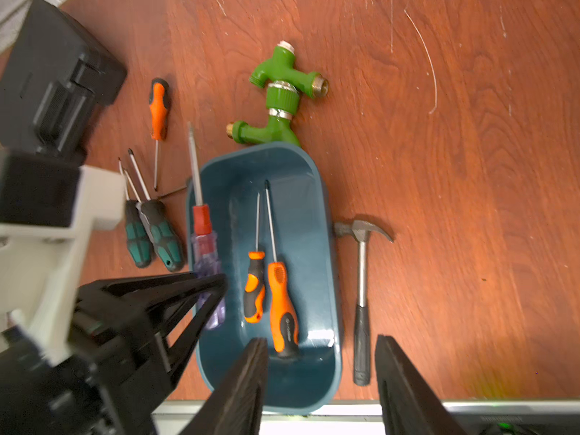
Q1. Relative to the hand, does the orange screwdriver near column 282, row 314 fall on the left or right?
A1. left

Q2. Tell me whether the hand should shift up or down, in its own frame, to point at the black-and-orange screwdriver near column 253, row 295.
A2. down

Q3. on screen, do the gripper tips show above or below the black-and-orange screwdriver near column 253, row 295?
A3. below

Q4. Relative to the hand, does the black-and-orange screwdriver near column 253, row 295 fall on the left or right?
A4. left

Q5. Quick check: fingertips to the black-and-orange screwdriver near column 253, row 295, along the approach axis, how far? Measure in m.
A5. 0.156 m

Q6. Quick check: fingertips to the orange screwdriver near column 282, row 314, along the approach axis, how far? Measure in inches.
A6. 5.4 in

